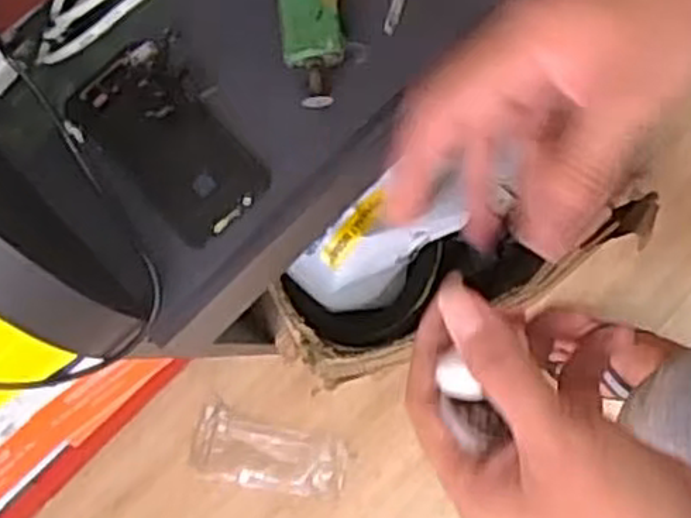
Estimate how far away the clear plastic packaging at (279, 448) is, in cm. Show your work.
Opposite edges: (194, 433), (344, 481)
Actual size ≈ 22.5 cm
Size in pixels = √((344 − 194)² + (481 − 433)²) = 157 px
Focal length ≈ 930 px
Distance = focal length × actual size ÷ size in pixels = 930 × 22.5 ÷ 157 = 133.3 cm
